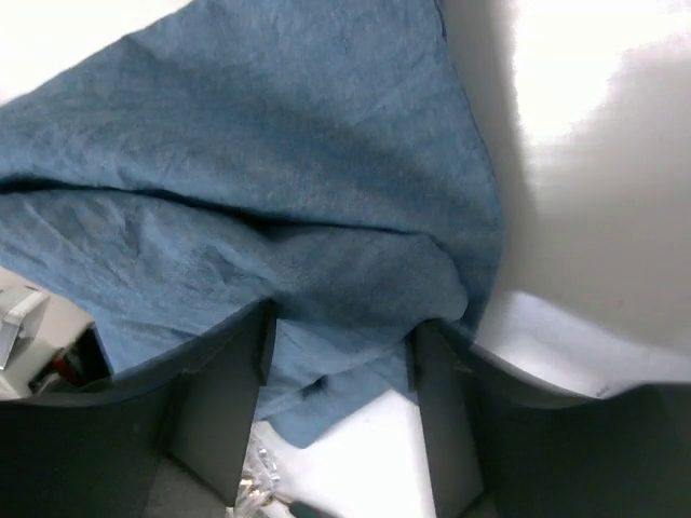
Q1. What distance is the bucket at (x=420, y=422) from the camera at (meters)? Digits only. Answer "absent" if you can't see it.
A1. absent

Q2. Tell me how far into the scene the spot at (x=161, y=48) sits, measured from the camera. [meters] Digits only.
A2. 0.150

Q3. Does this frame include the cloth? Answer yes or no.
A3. Yes.

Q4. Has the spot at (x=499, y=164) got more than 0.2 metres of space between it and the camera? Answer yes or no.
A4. No.

